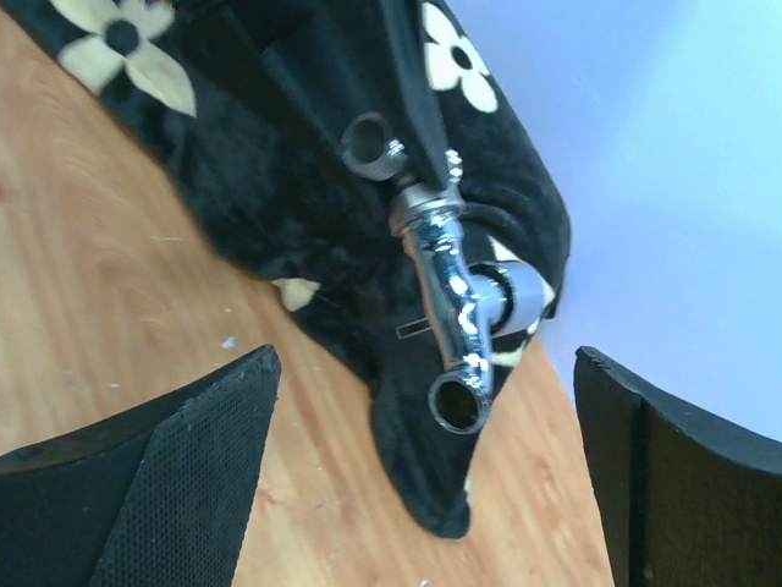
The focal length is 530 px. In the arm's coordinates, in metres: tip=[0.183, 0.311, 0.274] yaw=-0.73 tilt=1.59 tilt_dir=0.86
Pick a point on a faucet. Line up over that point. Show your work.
Faucet: pixel (484, 296)
Spot straight below the gripper: (94, 546)
Offset right in the picture ≈ 0.020 m
Offset up in the picture ≈ 0.033 m
Picture right, in the arm's axes = (cos(yaw), sin(yaw)) = (cos(-0.73), sin(-0.73)) = (0.745, -0.667)
Picture up, in the arm's axes = (-sin(yaw), cos(yaw)) = (0.667, 0.745)
Move = offset right × picture right + offset up × picture up = 0.020 × (0.745, -0.667) + 0.033 × (0.667, 0.745) = (0.037, 0.011) m
Target = tip + move = (0.183, 0.311) + (0.037, 0.011) = (0.220, 0.322) m
Length of the move = √(0.037² + 0.011²) = 0.039 m
Lined up before moving (within 0.02 m)? 0.039 ≥ 0.02, so no
